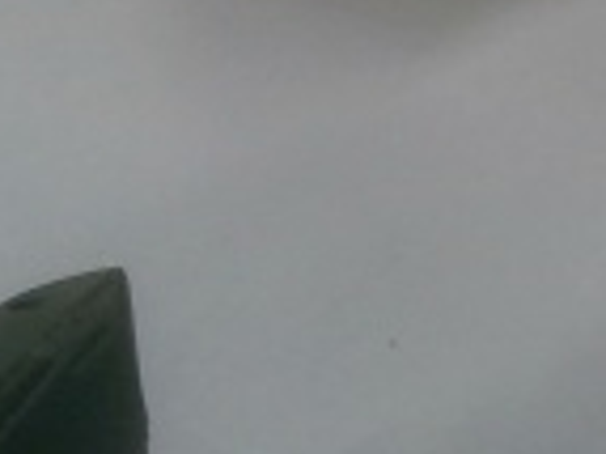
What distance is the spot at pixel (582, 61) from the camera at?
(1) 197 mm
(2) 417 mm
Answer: 1
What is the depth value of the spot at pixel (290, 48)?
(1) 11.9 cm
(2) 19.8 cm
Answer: 2
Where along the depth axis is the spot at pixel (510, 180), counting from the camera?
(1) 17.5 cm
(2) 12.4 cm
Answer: 1
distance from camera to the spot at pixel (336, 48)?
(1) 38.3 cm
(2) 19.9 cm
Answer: 2
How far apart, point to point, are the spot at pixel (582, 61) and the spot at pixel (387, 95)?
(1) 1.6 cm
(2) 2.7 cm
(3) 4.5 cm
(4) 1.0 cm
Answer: 3
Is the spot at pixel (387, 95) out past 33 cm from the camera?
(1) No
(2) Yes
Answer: 1
